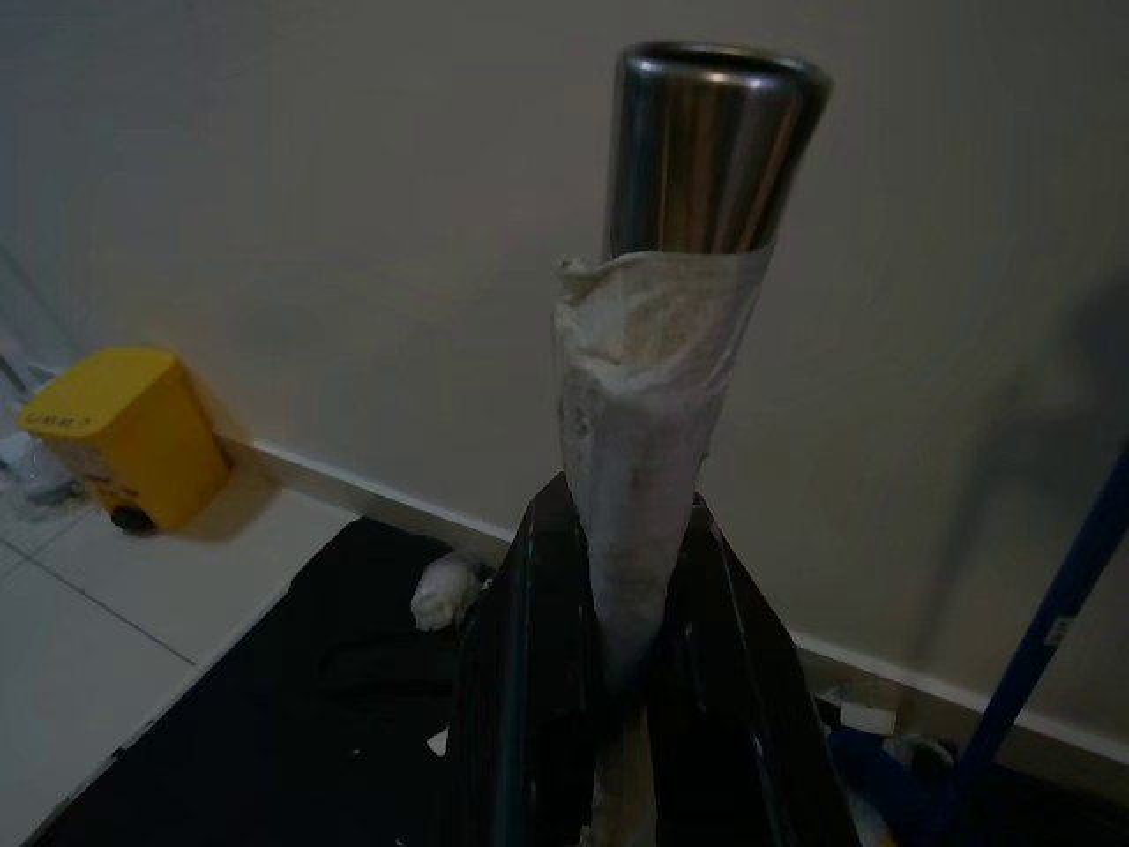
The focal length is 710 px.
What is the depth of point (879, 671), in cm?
70.7
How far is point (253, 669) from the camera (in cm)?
87.4
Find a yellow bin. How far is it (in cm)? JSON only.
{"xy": [124, 422], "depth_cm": 97.5}
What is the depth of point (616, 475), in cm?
6.0
